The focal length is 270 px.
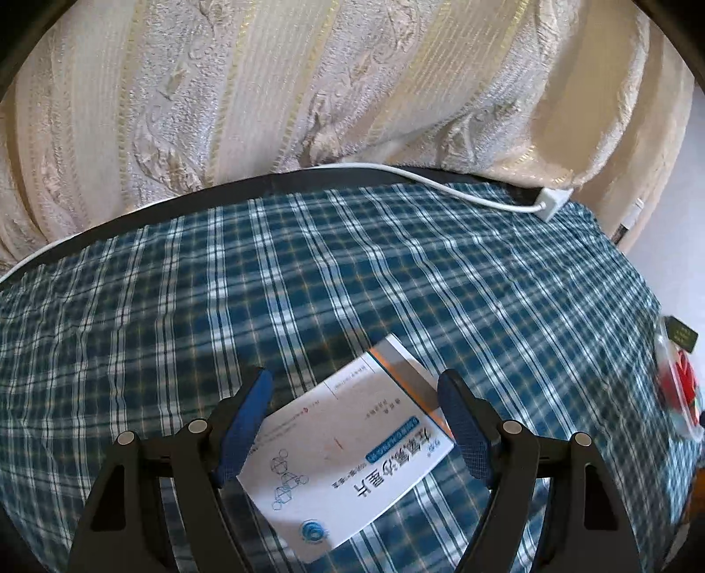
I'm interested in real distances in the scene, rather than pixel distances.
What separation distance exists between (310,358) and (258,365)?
0.029 meters

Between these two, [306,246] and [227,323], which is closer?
[227,323]

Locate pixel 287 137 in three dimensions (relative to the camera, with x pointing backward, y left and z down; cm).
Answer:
(-22.5, 6.4, -15.7)

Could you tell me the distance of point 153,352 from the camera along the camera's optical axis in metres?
0.129

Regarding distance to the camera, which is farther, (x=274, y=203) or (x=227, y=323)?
(x=274, y=203)

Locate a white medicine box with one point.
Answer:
(348,459)

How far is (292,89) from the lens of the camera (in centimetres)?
18.6

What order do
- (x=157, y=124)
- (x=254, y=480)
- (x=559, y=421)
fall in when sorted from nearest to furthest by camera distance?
(x=254, y=480) < (x=559, y=421) < (x=157, y=124)

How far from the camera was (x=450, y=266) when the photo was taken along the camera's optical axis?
0.690 ft

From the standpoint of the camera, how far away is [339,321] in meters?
0.163

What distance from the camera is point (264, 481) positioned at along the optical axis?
0.086 metres

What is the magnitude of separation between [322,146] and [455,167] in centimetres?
16.9

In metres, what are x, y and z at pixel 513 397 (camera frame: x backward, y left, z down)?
(-0.144, -0.102, 0.063)

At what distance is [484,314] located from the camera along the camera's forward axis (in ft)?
0.602

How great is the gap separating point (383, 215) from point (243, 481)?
8.99 inches

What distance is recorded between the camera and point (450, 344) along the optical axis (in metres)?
0.163

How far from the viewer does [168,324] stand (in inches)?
5.60

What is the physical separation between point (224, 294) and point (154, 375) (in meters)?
0.071
